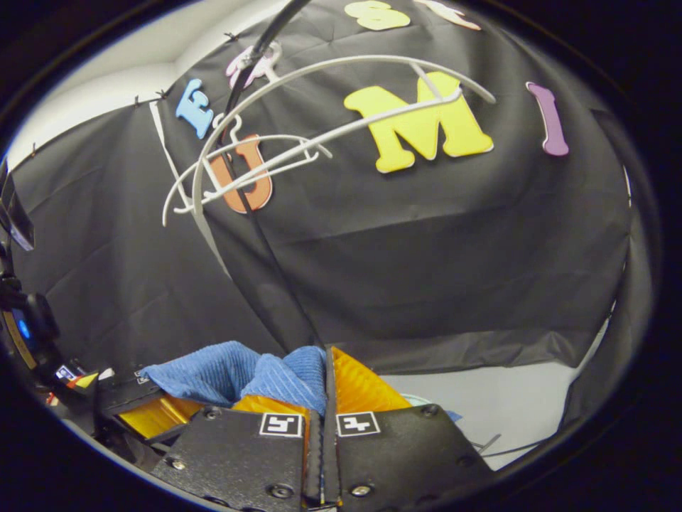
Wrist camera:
What is the distance between the camera and the point at <143, 281> in cm? Round it. Number only.
78
Please determine how far apart the point at <409, 233> and the point at <333, 406> are. I need it in cm. Round it. Number only.
63
Farther one, the point at <157, 206> or the point at <366, 110>?
point at <157, 206>
Which of the two, the point at <333, 406> or the point at <409, 233>, is further from the camera?
point at <409, 233>
Distance of the point at <498, 188> from the lens in cm? Round it. Number only.
49
